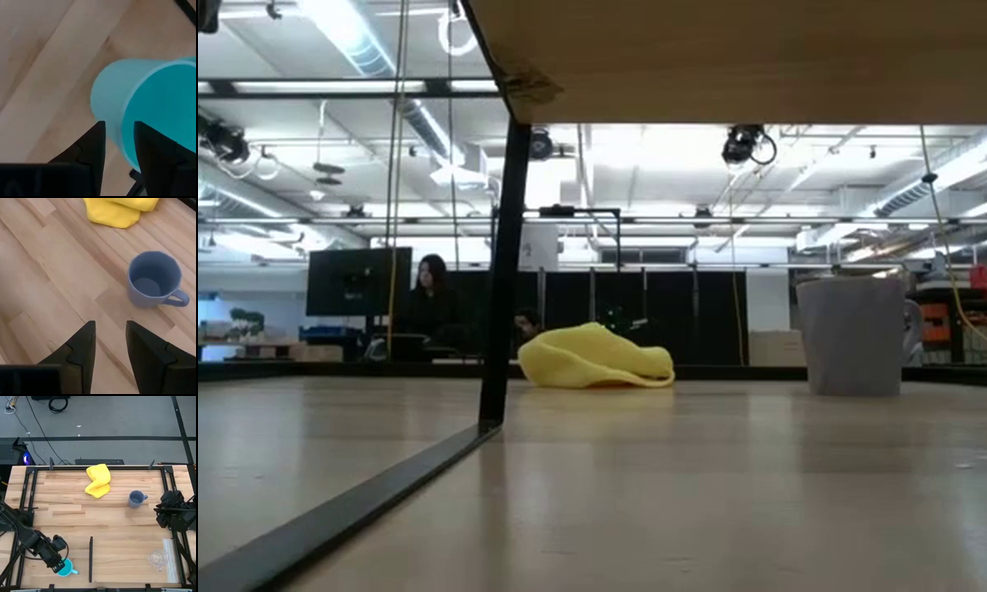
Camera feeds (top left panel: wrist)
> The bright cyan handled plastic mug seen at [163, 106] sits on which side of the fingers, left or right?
right
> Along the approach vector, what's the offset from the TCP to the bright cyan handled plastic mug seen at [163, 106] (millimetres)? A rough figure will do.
61
